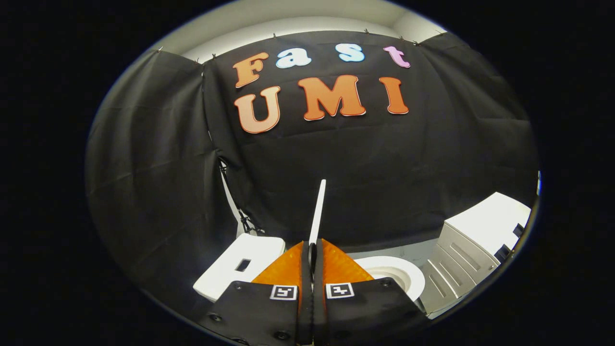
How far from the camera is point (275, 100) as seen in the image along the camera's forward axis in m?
0.898

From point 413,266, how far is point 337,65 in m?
1.356

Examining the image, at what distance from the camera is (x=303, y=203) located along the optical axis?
1157mm

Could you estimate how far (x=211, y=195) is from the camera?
963mm

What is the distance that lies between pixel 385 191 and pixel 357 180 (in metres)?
0.230

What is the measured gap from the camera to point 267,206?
4.147 feet

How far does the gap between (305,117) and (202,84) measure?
0.960m

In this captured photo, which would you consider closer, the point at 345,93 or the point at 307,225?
the point at 345,93

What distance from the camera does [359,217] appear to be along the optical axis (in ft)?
3.676

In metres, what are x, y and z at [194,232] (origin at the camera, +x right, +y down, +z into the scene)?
(-0.727, 0.377, 0.718)

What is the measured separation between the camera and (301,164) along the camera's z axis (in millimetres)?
1040

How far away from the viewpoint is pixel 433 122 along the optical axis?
32.36 inches

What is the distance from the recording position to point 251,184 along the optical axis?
1.240 metres

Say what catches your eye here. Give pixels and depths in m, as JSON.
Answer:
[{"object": "black cloth booth wall", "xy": [384, 158], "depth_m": 0.950}]

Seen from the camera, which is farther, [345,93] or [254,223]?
[254,223]

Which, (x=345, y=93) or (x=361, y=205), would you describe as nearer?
(x=345, y=93)

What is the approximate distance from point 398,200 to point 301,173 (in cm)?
74.3

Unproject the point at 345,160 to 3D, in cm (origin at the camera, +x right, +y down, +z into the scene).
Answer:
(20.9, -13.8, 98.6)
